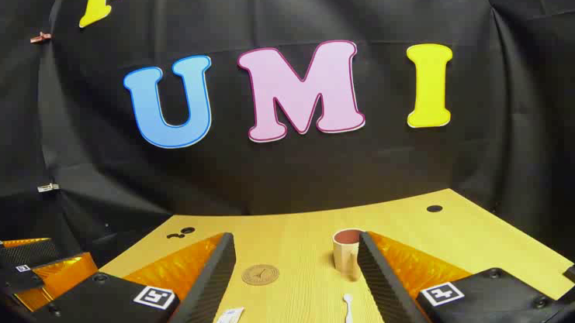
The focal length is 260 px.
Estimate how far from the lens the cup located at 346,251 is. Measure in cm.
Roughly 48.5 centimeters
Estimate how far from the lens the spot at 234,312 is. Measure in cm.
Roughly 41.1 centimeters
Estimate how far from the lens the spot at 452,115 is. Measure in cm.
Roughly 71.1 centimeters
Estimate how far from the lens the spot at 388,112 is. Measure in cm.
Roughly 71.7 centimeters
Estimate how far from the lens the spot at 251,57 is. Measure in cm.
Roughly 64.8 centimeters
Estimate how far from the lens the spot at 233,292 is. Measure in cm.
Roughly 48.2 centimeters
